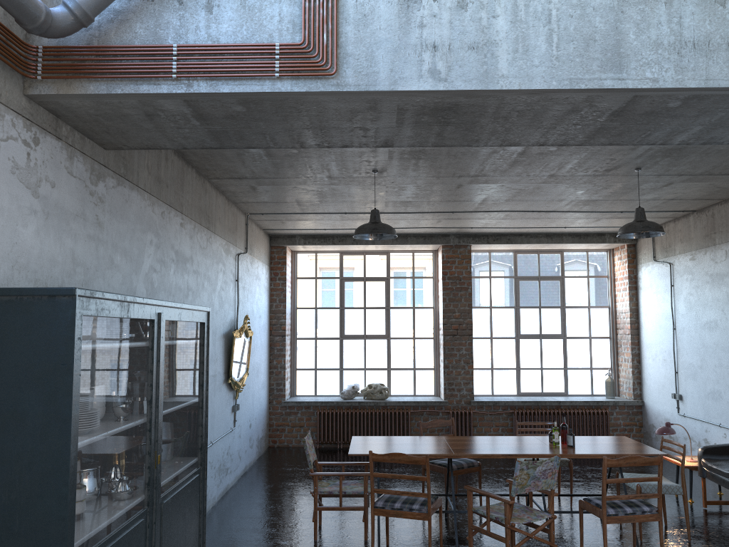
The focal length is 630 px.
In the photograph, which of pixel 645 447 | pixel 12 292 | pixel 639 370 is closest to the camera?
pixel 12 292

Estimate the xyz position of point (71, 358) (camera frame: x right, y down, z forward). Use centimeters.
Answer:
(-134, 39, 288)

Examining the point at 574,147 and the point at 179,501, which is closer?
the point at 179,501

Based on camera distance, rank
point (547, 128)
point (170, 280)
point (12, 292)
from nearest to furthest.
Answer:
point (12, 292), point (547, 128), point (170, 280)

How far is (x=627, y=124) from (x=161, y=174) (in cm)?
399

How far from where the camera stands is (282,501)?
25.6 ft

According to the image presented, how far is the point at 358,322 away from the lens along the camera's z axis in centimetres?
1251

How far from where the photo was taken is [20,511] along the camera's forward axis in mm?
2820

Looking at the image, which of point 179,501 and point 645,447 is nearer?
point 179,501

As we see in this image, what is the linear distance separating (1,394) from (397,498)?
3967mm

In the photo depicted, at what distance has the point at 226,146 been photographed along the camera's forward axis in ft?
14.9

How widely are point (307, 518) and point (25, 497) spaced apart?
4.71m

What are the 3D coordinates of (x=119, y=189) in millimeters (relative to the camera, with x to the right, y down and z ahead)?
(-1896, -649, 4895)

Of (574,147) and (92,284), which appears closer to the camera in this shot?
(92,284)

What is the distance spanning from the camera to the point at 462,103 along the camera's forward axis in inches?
146

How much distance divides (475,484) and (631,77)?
6.50 metres

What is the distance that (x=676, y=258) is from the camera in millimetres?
10145

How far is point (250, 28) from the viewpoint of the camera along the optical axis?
3564 mm

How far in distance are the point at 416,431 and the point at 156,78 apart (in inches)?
361

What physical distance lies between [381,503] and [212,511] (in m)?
2.58

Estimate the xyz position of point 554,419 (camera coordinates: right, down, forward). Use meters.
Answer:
(3.42, 2.62, 11.38)

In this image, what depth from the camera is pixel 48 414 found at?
2858 millimetres

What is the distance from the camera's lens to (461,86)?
11.5 feet
